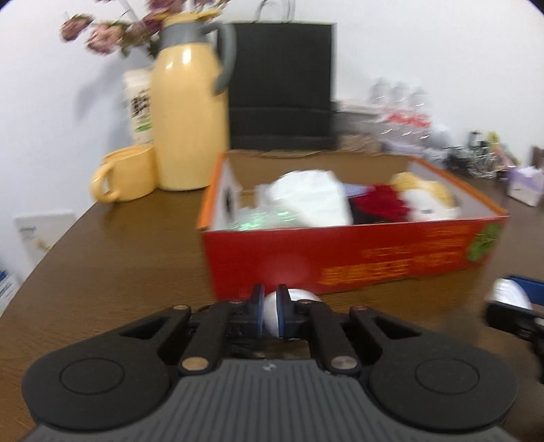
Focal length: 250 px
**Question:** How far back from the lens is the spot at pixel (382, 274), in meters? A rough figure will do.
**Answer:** 0.21m

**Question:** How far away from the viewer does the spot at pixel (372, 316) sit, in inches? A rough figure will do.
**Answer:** 3in

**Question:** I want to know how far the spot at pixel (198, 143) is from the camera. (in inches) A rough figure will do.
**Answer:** 15in

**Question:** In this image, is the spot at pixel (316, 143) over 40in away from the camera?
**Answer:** no

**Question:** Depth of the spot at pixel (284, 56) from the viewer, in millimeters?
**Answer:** 444mm

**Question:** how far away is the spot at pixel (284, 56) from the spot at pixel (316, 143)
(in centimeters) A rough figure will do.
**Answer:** 20cm

